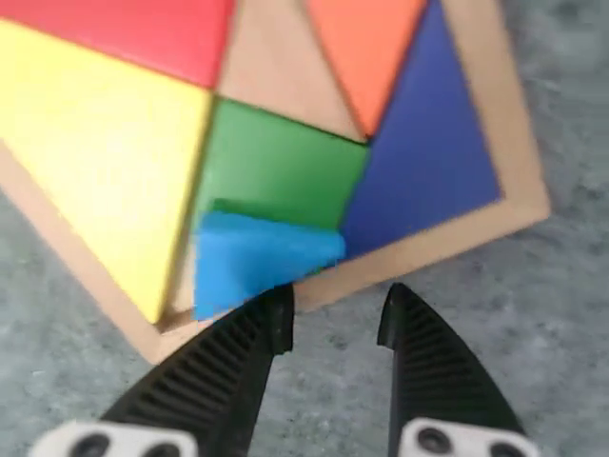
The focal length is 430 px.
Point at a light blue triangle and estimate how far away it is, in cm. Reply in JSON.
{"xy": [256, 261], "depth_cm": 11.2}
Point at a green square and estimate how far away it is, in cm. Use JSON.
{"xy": [280, 167], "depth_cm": 10.5}
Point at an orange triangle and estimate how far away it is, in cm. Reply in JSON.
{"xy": [366, 43], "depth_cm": 9.2}
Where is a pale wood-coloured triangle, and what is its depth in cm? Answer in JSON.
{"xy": [272, 77], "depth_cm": 9.6}
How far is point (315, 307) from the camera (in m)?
0.125
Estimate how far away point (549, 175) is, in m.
0.109
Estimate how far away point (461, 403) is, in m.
0.083
